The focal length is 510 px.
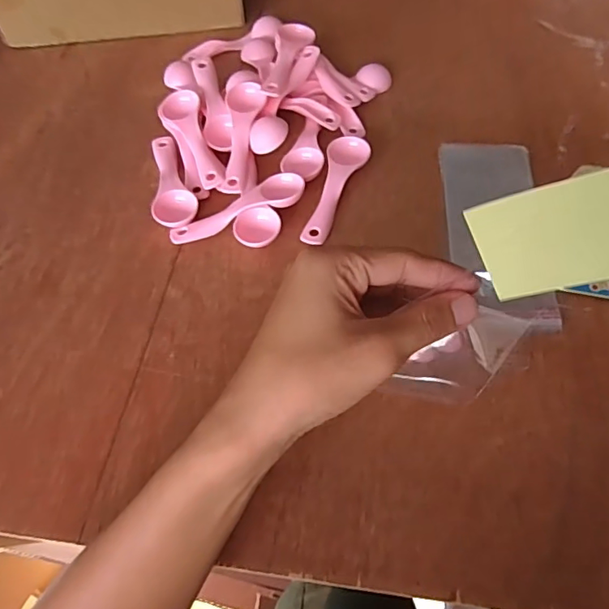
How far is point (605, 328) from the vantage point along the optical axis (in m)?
0.354

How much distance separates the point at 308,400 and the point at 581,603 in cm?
19.8

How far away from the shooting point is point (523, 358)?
0.344m

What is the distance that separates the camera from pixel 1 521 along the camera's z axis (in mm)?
313

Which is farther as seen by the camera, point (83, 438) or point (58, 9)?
point (58, 9)

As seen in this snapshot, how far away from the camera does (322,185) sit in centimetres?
43.0

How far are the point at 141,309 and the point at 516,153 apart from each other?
350mm

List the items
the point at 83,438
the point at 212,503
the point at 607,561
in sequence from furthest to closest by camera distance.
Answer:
the point at 83,438 → the point at 607,561 → the point at 212,503

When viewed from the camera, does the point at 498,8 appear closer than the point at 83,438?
No

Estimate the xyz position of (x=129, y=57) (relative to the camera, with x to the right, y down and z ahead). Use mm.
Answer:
(-192, -270, 574)

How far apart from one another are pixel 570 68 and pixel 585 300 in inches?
11.20

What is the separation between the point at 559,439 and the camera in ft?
1.032

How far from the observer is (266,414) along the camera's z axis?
22.1 centimetres

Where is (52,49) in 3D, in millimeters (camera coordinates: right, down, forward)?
(-286, -289, 597)

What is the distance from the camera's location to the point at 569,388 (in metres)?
0.332

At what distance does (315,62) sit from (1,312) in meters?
0.356

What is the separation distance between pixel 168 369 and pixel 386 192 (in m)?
0.234

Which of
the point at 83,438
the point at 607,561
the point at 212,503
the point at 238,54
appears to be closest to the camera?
the point at 212,503

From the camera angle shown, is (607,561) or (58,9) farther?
(58,9)

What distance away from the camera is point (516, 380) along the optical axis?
336 mm

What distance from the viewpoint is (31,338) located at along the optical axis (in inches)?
15.07

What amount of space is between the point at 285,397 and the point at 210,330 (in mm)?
167

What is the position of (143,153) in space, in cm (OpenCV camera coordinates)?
(-15.1, -14.1, 48.7)
